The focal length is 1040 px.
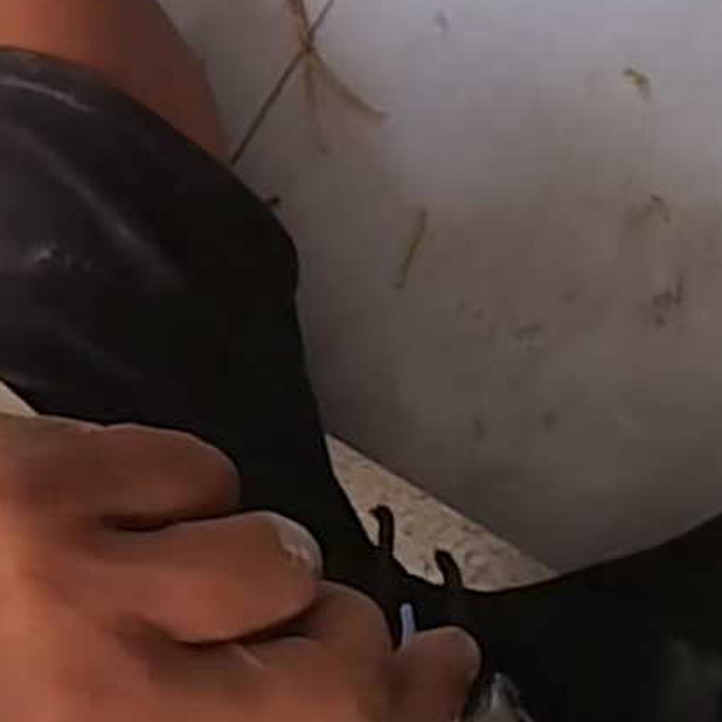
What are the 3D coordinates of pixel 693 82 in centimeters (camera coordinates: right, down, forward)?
(17.7, -14.8, 53.3)

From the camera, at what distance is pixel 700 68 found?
53.2cm

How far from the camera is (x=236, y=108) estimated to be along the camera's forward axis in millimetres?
525

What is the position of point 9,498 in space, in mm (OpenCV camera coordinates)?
(-61, 23, 190)

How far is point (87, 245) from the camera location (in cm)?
36.9

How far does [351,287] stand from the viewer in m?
0.538

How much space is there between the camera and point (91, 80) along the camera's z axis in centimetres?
38.3

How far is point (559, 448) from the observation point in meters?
0.547

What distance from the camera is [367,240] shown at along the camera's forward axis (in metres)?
0.536

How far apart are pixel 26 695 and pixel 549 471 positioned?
1.292 ft

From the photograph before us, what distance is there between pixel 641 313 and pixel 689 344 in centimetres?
3.1

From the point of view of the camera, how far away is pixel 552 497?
0.548 meters

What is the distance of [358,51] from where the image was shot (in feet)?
1.734

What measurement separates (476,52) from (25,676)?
42.4 centimetres

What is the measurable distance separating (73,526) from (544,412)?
0.383 metres

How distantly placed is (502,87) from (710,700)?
0.993ft

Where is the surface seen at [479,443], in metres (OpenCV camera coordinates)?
(0.061, 0.040, 0.546)

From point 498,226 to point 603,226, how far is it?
0.181 ft

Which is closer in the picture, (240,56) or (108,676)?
(108,676)
